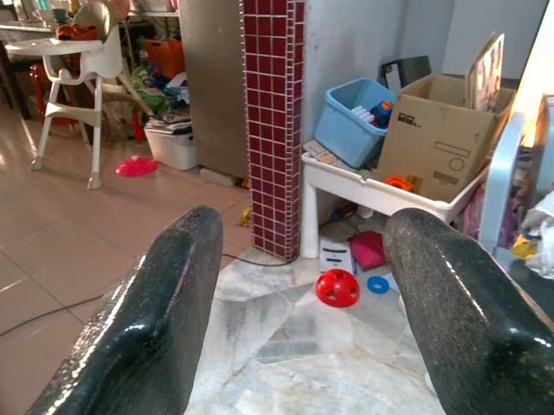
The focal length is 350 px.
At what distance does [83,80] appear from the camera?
5.783 feet

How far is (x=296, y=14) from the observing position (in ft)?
3.05

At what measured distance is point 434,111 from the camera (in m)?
0.93

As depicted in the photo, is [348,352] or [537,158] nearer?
[537,158]

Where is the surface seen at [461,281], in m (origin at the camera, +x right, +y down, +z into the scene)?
(0.034, 0.014, 0.065)

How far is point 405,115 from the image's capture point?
97.6 cm

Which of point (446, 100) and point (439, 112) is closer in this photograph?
point (439, 112)

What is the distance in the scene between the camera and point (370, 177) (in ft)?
3.75

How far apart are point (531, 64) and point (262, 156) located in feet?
3.20

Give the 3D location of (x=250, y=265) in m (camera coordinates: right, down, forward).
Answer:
(-0.102, 0.230, 1.300)

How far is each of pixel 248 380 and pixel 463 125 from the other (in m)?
0.87

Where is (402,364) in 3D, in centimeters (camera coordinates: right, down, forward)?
(33.7, 43.9, 95.9)

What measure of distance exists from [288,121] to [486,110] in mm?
541

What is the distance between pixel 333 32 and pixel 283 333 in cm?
96.4

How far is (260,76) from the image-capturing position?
104.5 centimetres

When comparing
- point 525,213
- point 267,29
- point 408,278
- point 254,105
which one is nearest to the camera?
point 408,278

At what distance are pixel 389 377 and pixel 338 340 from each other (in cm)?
16.5

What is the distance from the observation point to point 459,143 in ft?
3.03

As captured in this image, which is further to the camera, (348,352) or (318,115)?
(318,115)

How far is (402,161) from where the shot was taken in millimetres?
1027

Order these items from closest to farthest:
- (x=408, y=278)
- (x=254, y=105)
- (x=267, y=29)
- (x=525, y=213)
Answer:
(x=408, y=278), (x=525, y=213), (x=267, y=29), (x=254, y=105)

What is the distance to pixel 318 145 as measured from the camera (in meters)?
1.21

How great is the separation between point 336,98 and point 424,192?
1.405 feet
